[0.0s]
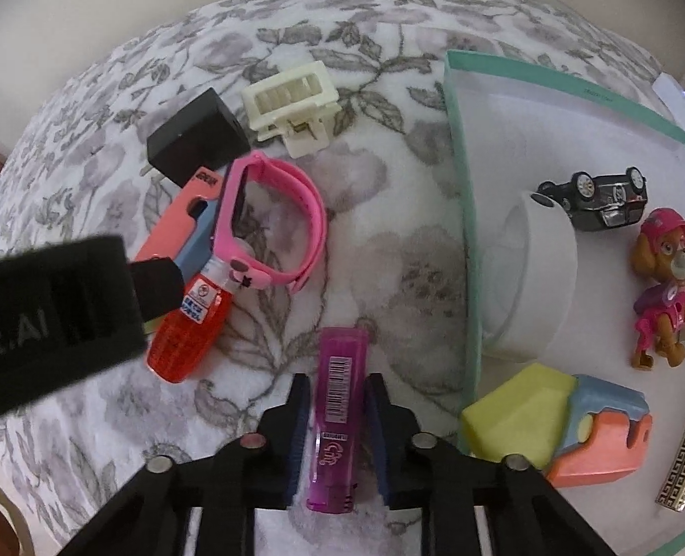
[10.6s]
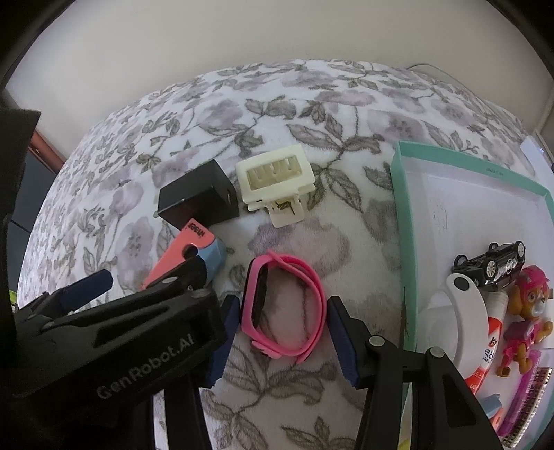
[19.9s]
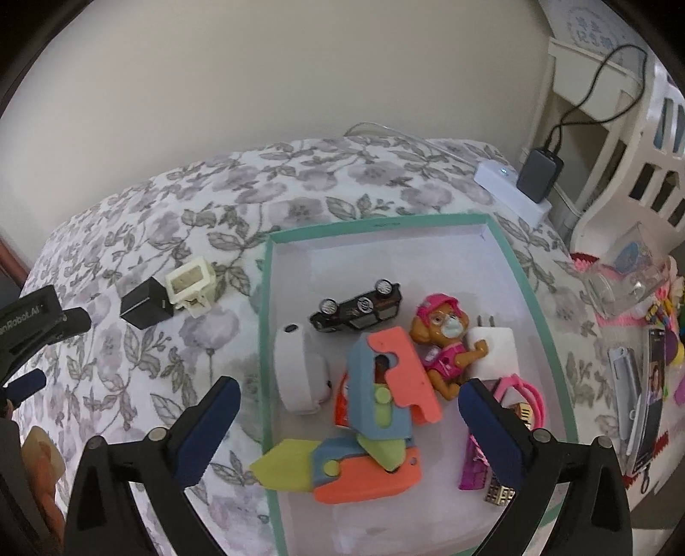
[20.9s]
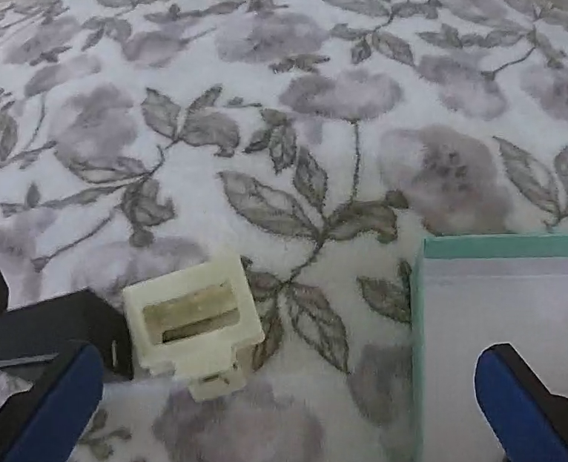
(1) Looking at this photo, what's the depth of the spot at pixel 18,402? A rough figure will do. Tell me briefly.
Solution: About 78 millimeters from the camera.
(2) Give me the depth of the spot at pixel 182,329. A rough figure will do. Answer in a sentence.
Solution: That's 176 millimeters.
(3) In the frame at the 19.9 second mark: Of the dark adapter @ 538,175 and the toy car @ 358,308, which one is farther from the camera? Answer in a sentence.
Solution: My answer is the dark adapter.
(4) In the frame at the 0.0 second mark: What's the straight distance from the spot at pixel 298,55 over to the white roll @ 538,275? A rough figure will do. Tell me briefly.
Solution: Around 229 millimeters.
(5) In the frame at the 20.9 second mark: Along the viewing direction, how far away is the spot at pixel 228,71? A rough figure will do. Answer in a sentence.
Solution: The depth is 282 millimeters.
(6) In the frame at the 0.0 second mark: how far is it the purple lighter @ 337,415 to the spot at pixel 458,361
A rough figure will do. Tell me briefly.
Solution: Around 56 millimeters.
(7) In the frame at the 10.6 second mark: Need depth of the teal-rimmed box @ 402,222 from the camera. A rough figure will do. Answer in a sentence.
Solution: I'd say 124 millimeters.
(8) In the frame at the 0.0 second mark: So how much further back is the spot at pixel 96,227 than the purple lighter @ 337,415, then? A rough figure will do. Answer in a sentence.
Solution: It's 70 millimeters farther away.
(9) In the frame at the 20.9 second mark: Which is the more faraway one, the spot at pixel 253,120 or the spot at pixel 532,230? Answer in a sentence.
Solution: The farther one is the spot at pixel 253,120.
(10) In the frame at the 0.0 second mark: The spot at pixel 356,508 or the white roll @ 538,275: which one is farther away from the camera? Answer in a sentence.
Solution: The spot at pixel 356,508 lies farther out.
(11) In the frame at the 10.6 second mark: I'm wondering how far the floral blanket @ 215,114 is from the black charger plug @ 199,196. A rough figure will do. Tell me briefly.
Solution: About 172 millimeters, straight-line.
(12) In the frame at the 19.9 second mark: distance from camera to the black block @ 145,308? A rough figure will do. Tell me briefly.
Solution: Roughly 205 millimeters.
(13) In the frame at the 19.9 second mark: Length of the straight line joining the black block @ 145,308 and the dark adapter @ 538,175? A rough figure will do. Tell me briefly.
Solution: Best guess: 462 millimeters.
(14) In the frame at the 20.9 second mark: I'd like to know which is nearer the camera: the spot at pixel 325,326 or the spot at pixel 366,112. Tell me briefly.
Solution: The spot at pixel 325,326, I think.
